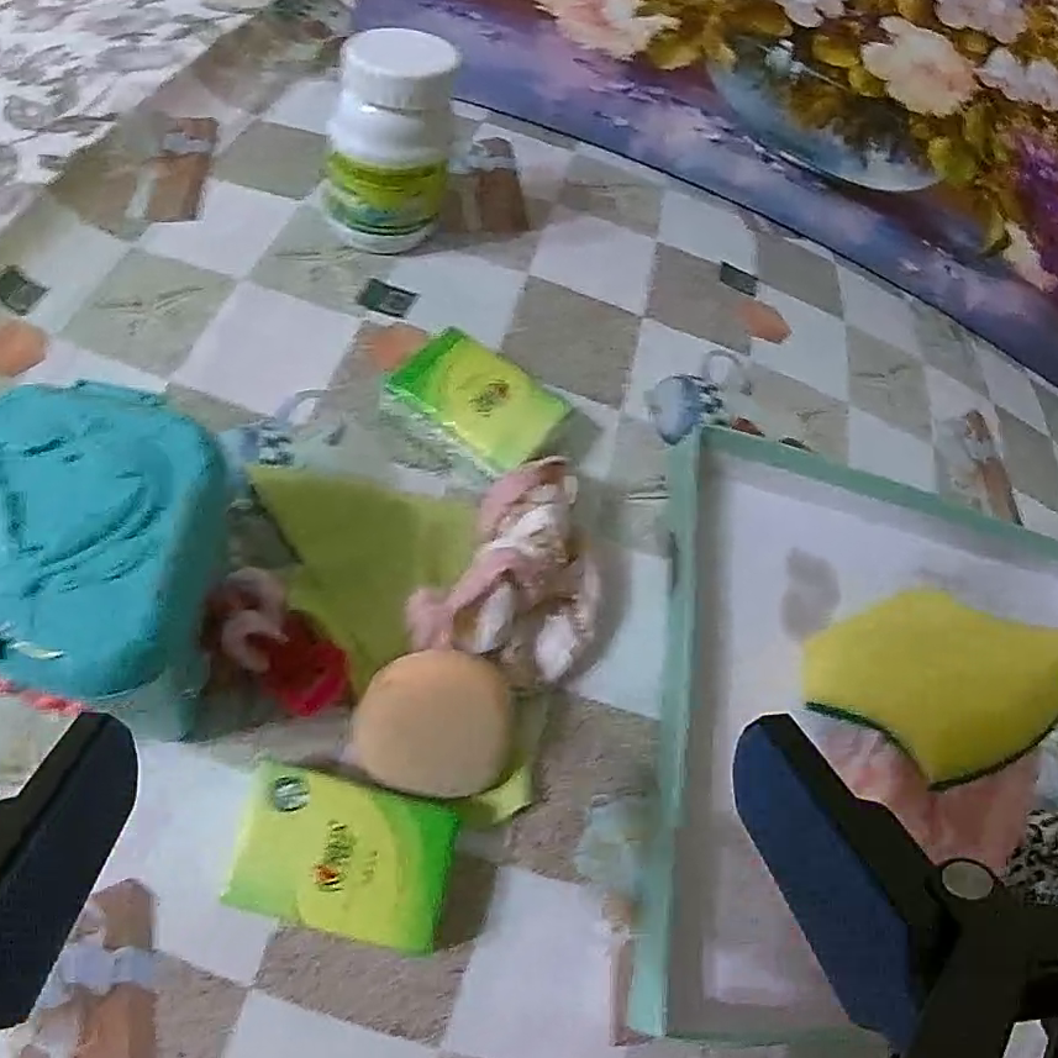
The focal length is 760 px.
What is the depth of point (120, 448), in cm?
18.5
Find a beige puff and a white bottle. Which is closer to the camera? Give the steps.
Beige puff: at (433, 722), depth ≈ 22.3 cm
White bottle: at (389, 145), depth ≈ 30.4 cm
Depths: 22.3 < 30.4
Closer to the camera: beige puff
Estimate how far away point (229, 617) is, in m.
0.215
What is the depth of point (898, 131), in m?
0.369
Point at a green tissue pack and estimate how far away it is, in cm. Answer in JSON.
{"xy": [340, 853], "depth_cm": 20.4}
